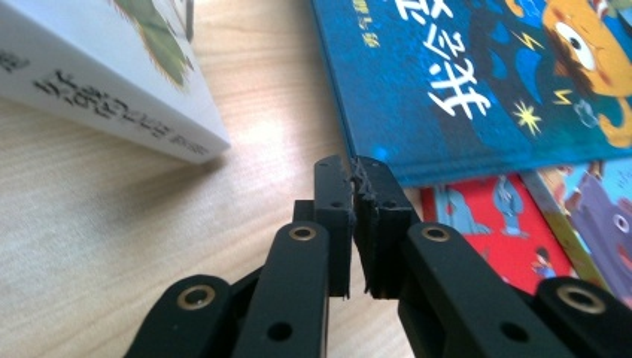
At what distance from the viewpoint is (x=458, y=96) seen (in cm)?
16.2

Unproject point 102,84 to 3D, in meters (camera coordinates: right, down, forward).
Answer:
(-0.041, -0.018, 0.062)

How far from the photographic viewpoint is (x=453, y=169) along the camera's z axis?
144 millimetres

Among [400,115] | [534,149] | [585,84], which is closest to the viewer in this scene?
[400,115]

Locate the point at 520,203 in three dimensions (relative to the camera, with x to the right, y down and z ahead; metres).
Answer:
(0.106, 0.013, 0.166)

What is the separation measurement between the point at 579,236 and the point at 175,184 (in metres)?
0.190

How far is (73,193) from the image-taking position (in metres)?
0.114

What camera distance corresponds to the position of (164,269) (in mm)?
116

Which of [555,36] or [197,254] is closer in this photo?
[197,254]

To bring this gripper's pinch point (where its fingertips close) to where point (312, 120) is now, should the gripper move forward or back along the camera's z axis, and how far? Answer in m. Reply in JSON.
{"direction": "forward", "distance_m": 0.044}

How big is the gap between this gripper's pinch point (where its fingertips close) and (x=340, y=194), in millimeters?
27

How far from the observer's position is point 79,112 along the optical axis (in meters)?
0.066

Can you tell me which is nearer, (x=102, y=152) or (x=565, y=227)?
(x=102, y=152)

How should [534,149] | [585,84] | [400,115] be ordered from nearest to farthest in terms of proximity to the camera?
[400,115] < [534,149] < [585,84]

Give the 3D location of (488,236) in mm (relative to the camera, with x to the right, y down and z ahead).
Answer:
(82, 27, 153)

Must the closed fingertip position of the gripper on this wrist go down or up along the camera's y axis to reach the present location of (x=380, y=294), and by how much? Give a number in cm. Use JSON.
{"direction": "down", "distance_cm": 2.8}

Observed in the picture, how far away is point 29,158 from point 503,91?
210 millimetres

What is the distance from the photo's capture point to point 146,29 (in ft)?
0.296

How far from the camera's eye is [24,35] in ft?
0.151

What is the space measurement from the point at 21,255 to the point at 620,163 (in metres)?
0.289

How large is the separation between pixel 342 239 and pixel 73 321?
9.3 cm

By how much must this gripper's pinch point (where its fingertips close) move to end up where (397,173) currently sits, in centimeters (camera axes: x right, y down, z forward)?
(2.3, -0.4, 1.9)

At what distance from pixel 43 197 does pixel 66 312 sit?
40 millimetres

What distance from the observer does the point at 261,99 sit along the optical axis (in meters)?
0.150

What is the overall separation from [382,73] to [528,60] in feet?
0.309

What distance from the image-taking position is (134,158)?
124 millimetres
